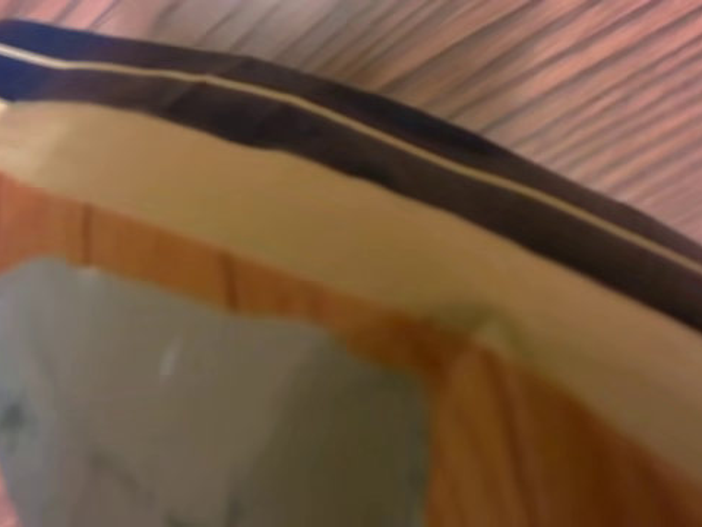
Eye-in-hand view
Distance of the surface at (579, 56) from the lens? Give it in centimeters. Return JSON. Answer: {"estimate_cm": 13.4}
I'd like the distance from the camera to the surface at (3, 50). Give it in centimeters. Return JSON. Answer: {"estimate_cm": 12.8}
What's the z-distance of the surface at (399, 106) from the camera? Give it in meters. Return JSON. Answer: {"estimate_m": 0.141}
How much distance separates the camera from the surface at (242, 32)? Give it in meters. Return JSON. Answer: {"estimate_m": 0.132}
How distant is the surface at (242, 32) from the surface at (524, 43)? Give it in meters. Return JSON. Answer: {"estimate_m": 0.079}
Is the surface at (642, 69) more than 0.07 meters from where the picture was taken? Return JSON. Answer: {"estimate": true}
